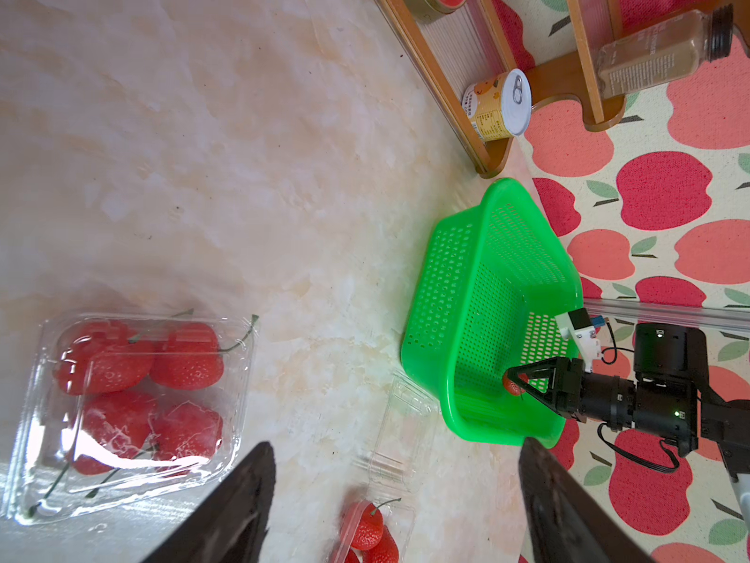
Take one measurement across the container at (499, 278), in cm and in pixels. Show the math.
Real size ≈ 26.7 cm
Edges: (473, 440), (519, 184)
Size in pixels = √((519 − 473)² + (440 − 184)²) = 260 px
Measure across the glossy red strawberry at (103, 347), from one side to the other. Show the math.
Real size ≈ 3.7 cm
Edges: (101, 321), (107, 392)
Size in pixels = √((107 − 101)² + (392 − 321)²) = 71 px
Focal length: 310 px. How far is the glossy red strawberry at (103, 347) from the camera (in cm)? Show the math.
Depth = focal length × real size / size in pixels = 310 × 3.7 / 71 = 16.2 cm
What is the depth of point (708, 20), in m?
0.29
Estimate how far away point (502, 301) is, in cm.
53.9
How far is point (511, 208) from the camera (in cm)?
39.1
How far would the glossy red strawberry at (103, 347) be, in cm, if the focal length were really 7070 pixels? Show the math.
Depth = focal length × real size / size in pixels = 7070 × 3.7 / 71 = 368.4 cm
